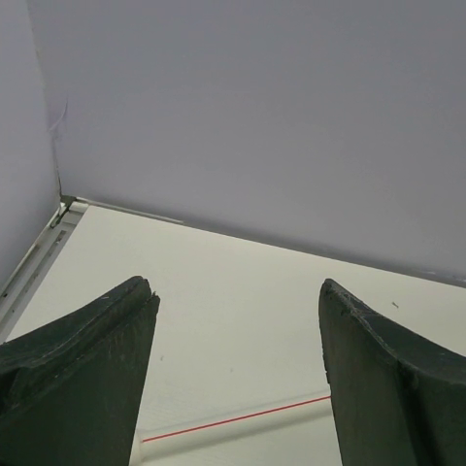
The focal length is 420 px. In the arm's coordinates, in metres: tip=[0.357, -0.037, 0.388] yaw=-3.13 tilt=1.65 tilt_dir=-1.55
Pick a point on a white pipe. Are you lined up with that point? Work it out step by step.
White pipe: at (161, 442)
Where the gripper would land if it went straight down: below the image
Error right in the image ≈ -0.030 m
Error up in the image ≈ 0.058 m
Image right, in the arm's axes = (cos(yaw), sin(yaw)) = (cos(-3.13), sin(-3.13)) = (-1.000, -0.012)
Image up, in the arm's axes = (-sin(yaw), cos(yaw)) = (0.012, -1.000)
Move = error right · image right + error up · image up = -0.030 · (-1.000, -0.012) + 0.058 · (0.012, -1.000) = (0.031, -0.058) m
New position = tip + move = (0.357, -0.037) + (0.031, -0.058) = (0.388, -0.095) m
Distance to move = √(0.031² + (-0.058)²) = 0.066 m
Lined up (within 0.02 m)? 0.066 ≥ 0.02, so no
